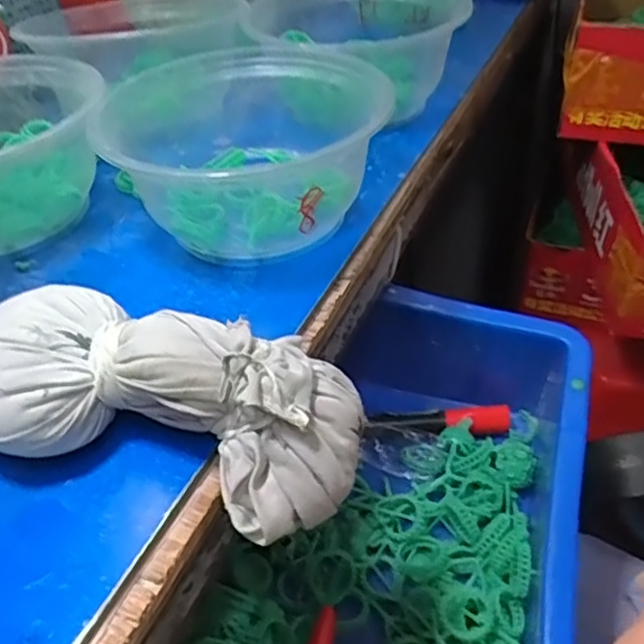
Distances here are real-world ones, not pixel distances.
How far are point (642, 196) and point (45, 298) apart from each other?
52.0 centimetres

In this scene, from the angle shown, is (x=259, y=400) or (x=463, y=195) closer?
(x=259, y=400)

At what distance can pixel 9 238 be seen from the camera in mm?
314

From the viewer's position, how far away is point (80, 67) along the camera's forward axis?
337mm

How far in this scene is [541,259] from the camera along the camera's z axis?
62.7 centimetres

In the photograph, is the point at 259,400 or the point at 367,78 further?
the point at 367,78

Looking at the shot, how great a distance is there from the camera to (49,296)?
23.0cm

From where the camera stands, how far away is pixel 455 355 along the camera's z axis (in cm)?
39.3

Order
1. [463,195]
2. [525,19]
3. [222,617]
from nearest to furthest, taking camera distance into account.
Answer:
[222,617] < [525,19] < [463,195]

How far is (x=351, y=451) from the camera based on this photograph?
8.38 inches

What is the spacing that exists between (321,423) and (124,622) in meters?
0.081

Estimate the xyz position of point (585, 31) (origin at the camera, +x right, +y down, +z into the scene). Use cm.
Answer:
(21.3, -23.5, 53.0)

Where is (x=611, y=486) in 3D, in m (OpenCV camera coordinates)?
(0.171, 0.097, 0.387)

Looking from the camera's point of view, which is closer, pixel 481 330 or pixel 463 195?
pixel 481 330

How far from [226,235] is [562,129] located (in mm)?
393

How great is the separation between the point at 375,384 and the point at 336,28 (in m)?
0.248

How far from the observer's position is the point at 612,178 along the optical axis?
0.503 m

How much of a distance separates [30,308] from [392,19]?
0.323m

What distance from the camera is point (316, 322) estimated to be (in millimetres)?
278

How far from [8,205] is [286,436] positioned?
20.4cm

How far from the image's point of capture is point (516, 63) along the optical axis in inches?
24.47

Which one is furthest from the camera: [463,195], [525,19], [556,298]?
[463,195]

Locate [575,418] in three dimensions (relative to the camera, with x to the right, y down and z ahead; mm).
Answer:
(125, 48, 322)
